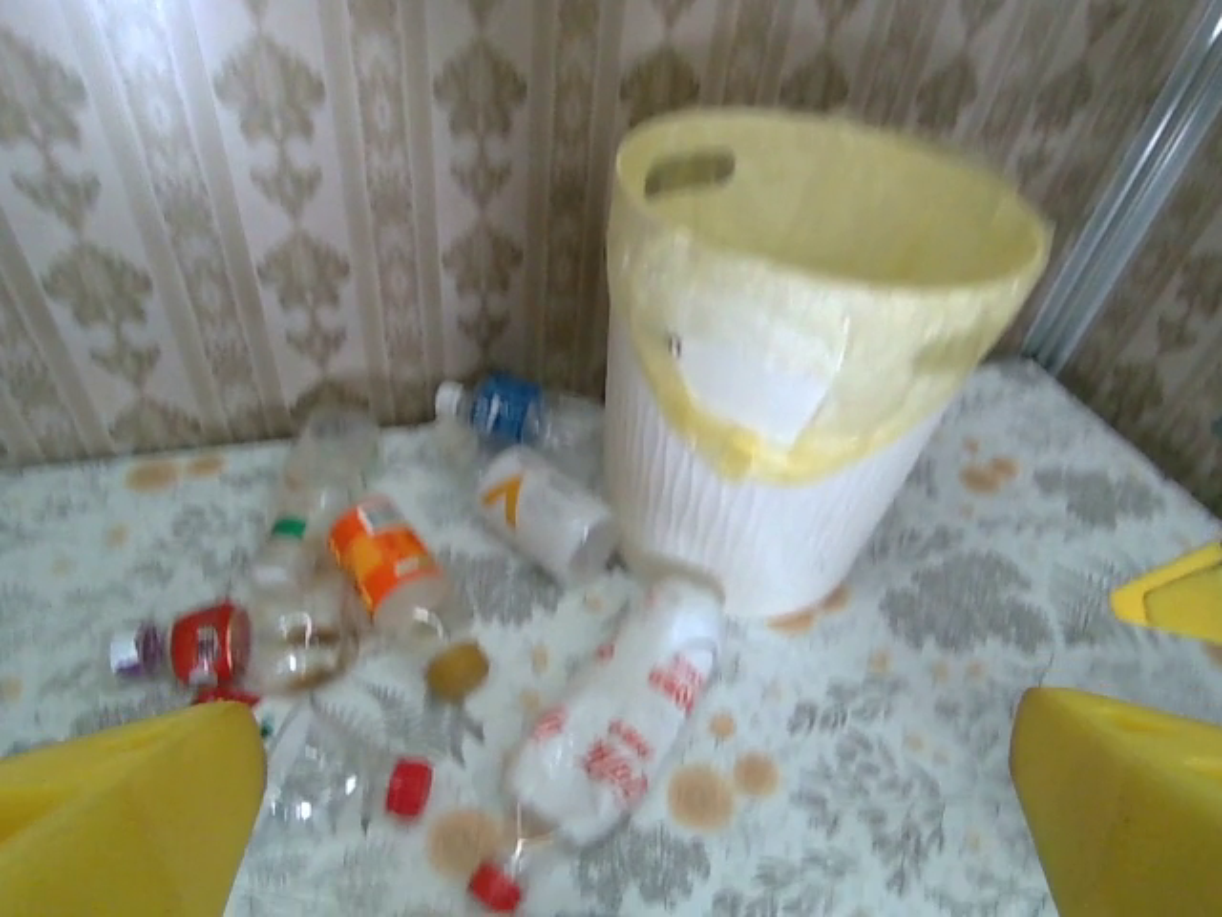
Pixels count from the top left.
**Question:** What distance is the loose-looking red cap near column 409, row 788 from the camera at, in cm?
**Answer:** 42 centimeters

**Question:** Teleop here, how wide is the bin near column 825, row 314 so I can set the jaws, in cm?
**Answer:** 21 centimeters

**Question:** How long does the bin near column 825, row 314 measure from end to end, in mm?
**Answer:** 350 millimeters

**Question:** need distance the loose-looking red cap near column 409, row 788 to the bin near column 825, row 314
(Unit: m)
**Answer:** 0.34 meters

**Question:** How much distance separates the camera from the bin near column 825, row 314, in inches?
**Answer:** 14 inches

